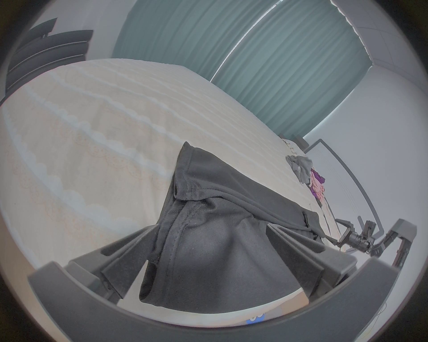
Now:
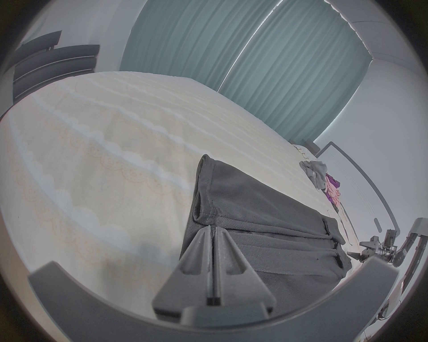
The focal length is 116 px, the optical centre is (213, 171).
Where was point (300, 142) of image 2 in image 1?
[290, 137]
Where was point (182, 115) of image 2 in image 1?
[167, 105]
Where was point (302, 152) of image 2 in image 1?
[291, 146]
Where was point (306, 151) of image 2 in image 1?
[295, 146]
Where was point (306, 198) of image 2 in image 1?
[288, 191]
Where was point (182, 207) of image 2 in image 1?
[158, 191]
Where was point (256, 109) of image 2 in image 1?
[248, 101]
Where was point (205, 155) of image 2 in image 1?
[185, 143]
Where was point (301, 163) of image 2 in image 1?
[287, 157]
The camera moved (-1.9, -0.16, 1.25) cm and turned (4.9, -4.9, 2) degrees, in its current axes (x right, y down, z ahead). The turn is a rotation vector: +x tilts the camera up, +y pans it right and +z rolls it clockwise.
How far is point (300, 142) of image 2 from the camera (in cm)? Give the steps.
Same point in image 1: (290, 137)
Lens distortion: too large to triangulate
Depth ≈ 163.3 cm
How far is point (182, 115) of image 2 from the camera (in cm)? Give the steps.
Same point in image 1: (167, 105)
Lens distortion: too large to triangulate
Depth ≈ 24.5 cm
